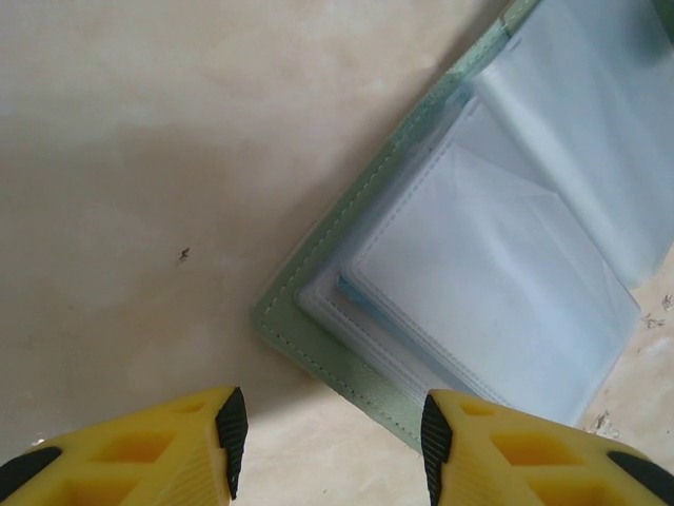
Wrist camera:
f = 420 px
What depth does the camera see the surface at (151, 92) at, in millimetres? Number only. 88
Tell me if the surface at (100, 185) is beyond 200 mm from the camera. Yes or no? no
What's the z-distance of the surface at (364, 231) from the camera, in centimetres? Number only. 10.0
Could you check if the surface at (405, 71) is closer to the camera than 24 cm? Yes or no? yes
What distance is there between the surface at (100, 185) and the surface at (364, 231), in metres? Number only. 0.059
